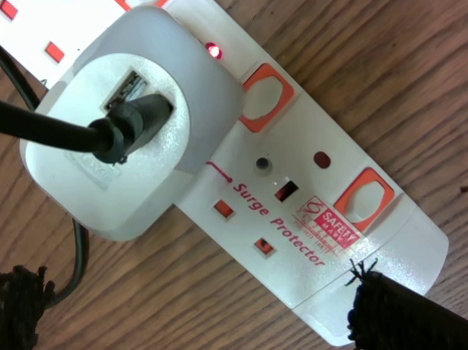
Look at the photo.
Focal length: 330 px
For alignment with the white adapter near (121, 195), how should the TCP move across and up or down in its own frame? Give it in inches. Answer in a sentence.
To line the gripper up with the white adapter near (121, 195) in its own frame, it should move 0.9 in to the left and 1.0 in up.
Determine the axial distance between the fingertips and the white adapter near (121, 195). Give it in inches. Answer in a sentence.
The fingertips would draw even with the white adapter near (121, 195) after a forward move of 0.4 in.
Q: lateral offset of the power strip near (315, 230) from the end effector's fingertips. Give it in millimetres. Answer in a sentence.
The off-center distance of the power strip near (315, 230) from the gripper centerline is 43 mm to the right.
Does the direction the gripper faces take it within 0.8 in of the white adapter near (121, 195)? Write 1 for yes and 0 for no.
0
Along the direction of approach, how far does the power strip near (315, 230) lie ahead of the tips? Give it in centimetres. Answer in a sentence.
The fingertips would draw even with the power strip near (315, 230) after a forward move of 3.1 cm.
